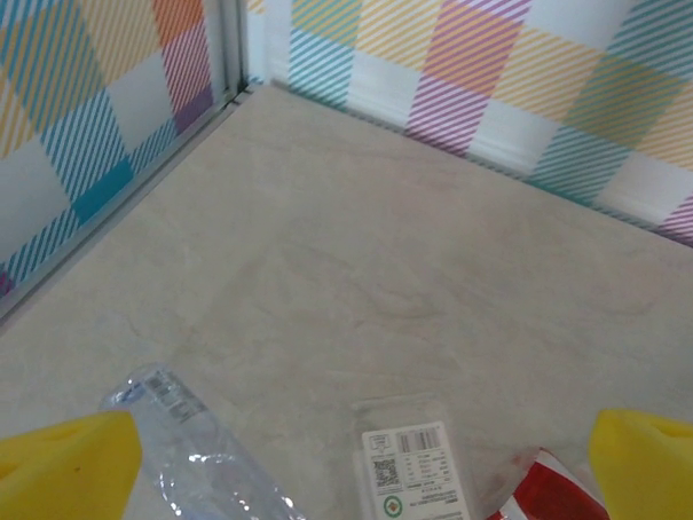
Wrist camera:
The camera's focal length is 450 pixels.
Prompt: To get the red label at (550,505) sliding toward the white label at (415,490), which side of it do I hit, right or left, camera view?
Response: Right

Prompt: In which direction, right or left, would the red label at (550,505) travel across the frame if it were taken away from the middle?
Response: Right

